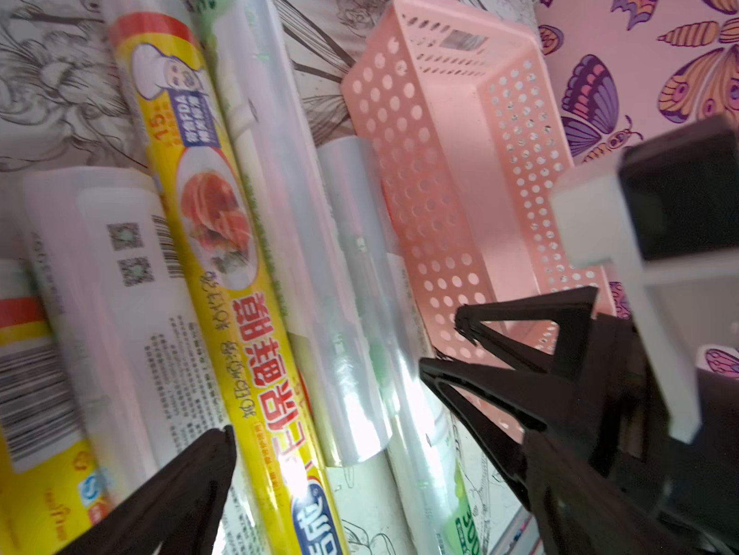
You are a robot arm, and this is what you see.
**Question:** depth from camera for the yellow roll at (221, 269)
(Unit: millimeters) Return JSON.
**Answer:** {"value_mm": 150}

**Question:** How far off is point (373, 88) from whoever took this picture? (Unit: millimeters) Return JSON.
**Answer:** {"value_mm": 235}

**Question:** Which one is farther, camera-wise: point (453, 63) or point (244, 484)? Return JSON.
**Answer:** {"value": "point (453, 63)"}

